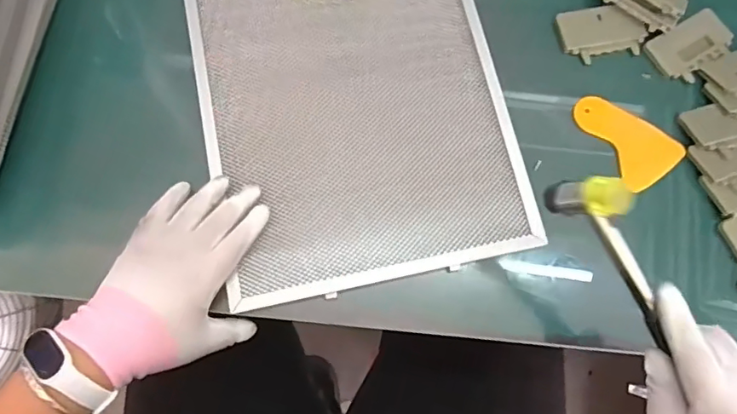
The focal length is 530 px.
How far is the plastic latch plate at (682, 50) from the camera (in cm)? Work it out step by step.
Endpoints: (660, 71), (720, 19)
Real size ≈ 7.9 cm
Size in pixels = √((720 − 660)² + (71 − 19)²) = 79 px
Distance from the camera = focal length × real size / size in pixels = 530 × 7.9 / 79 = 53.0 cm
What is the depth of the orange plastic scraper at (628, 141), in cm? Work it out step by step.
Endpoints: (585, 96), (655, 183)
Real size ≈ 10.6 cm
Size in pixels = √((655 − 585)² + (183 − 96)²) = 112 px
Distance from the camera = focal length × real size / size in pixels = 530 × 10.6 / 112 = 50.2 cm
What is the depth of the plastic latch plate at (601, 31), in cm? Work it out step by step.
Endpoints: (561, 45), (645, 27)
Real size ≈ 8.6 cm
Size in pixels = √((645 − 561)² + (45 − 27)²) = 86 px
Distance from the camera = focal length × real size / size in pixels = 530 × 8.6 / 86 = 53.0 cm
